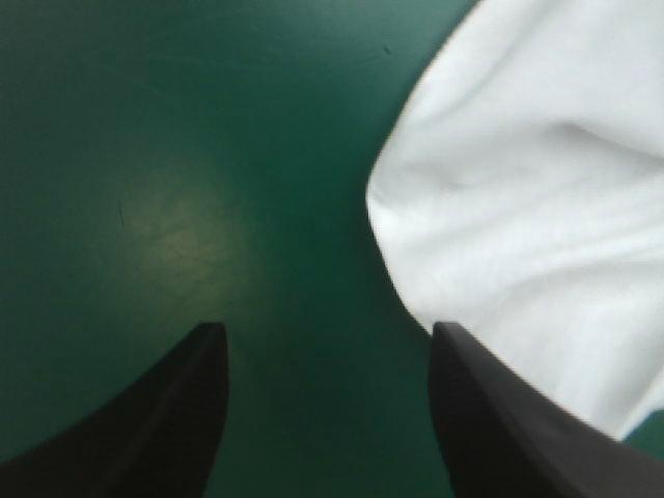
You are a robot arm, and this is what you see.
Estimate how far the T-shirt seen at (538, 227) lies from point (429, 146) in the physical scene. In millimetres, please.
I'd say 43 millimetres.
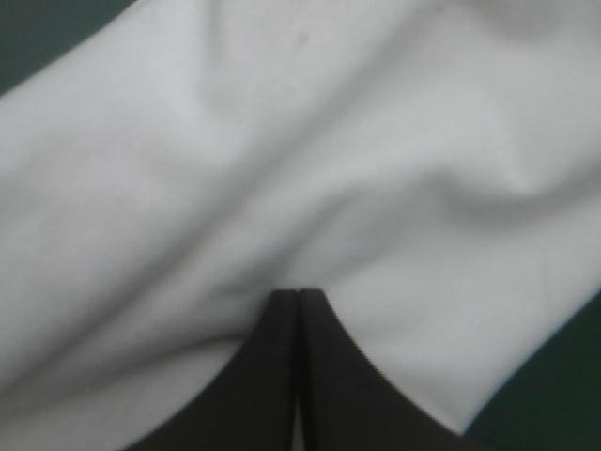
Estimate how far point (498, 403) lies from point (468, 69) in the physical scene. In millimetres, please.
I'd say 99 millimetres.
